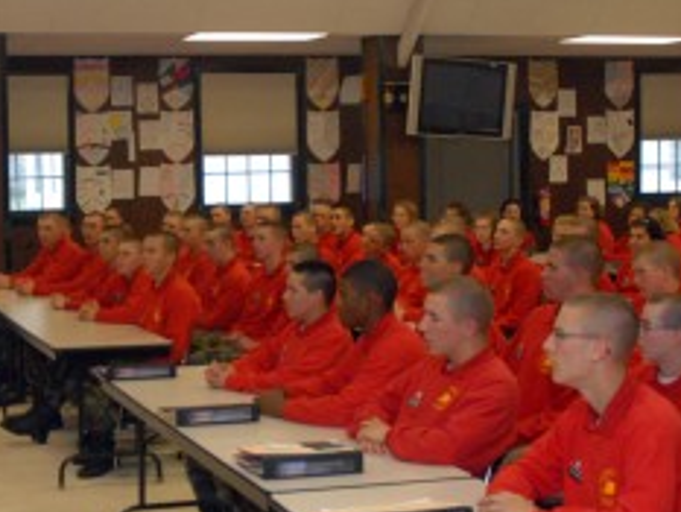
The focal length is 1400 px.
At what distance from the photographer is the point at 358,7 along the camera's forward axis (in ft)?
37.1

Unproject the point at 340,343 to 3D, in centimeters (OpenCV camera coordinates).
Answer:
(0, 35, 560)

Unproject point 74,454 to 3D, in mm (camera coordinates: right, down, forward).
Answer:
(-1387, 1039, 7176)

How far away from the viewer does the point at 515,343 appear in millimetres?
6777

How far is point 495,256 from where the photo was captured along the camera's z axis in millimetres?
9595

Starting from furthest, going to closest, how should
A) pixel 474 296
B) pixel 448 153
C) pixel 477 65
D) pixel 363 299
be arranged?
pixel 448 153, pixel 477 65, pixel 363 299, pixel 474 296

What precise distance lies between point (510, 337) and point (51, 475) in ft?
8.97

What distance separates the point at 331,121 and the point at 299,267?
908 centimetres

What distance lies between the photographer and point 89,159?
13.7 m

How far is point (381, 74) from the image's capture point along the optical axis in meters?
11.9

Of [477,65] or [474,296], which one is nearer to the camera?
[474,296]

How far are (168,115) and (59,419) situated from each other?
6268 mm

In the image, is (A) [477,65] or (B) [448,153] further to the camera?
(B) [448,153]

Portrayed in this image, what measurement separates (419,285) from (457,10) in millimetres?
3634

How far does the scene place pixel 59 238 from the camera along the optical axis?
10.5 m

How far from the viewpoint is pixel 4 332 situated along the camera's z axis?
942 cm

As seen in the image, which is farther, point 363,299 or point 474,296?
point 363,299

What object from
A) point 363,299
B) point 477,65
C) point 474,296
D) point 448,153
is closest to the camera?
point 474,296

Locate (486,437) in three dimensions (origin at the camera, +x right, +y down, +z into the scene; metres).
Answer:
(0.43, 0.54, 4.26)

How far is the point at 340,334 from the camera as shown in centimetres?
561

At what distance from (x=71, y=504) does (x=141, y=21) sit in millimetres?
5368

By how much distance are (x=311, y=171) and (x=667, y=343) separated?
10605 mm

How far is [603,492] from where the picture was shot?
3.46m
